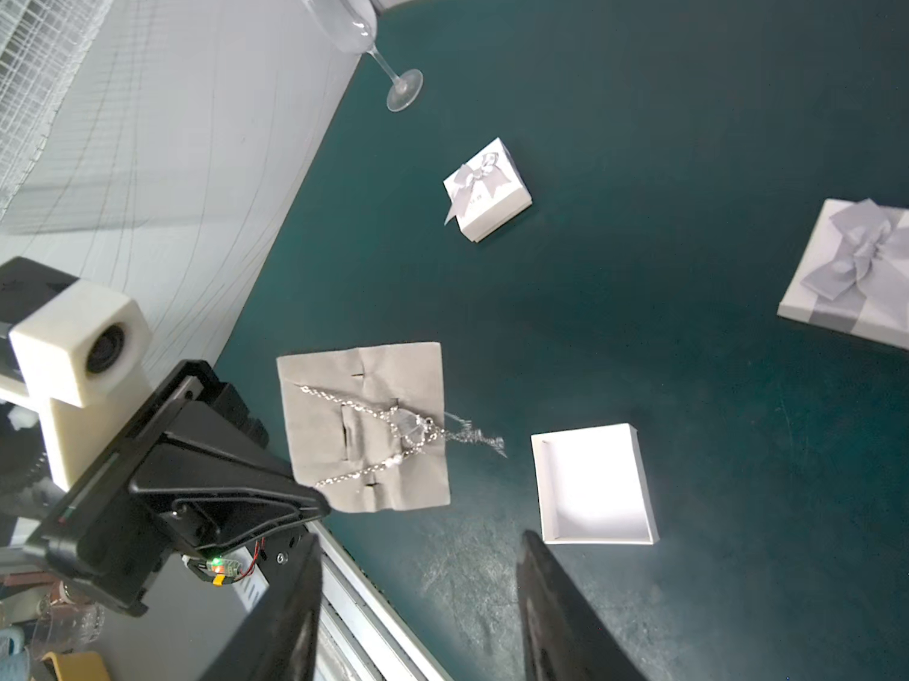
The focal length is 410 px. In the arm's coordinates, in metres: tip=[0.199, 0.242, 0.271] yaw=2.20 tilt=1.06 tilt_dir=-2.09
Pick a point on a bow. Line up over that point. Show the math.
Bow: at (859, 276)
Going straight down, the gripper lands at: (629, 550)
Error right in the picture ≈ 0.161 m
Error up in the picture ≈ 0.139 m
Picture right, in the arm's axes = (cos(yaw), sin(yaw)) = (cos(2.20), sin(2.20)) = (-0.589, 0.808)
Picture up, in the arm's axes = (-sin(yaw), cos(yaw)) = (-0.808, -0.589)
Move = error right × picture right + error up × picture up = 0.161 × (-0.589, 0.808) + 0.139 × (-0.808, -0.589) = (-0.207, 0.048) m
Goal = tip + move = (0.199, 0.242) + (-0.207, 0.048) = (-0.008, 0.290) m
Length of the move = √((-0.207)² + 0.048²) = 0.212 m
Lined up before the move (within 0.02 m)? 0.212 ≥ 0.02, so no
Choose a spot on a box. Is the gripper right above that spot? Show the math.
Box: at (590, 471)
Going straight down, the gripper lands at: (629, 550)
Error right in the picture ≈ -0.016 m
Error up in the picture ≈ 0.050 m
Picture right, in the arm's axes = (cos(yaw), sin(yaw)) = (cos(2.20), sin(2.20)) = (-0.589, 0.808)
Picture up, in the arm's axes = (-sin(yaw), cos(yaw)) = (-0.808, -0.589)
Move = error right × picture right + error up × picture up = -0.016 × (-0.589, 0.808) + 0.050 × (-0.808, -0.589) = (-0.031, -0.042) m
Goal = tip + move = (0.199, 0.242) + (-0.031, -0.042) = (0.168, 0.200) m
Length of the move = √((-0.031)² + (-0.042)²) = 0.052 m
Lined up (within 0.02 m)? 0.052 ≥ 0.02, so no
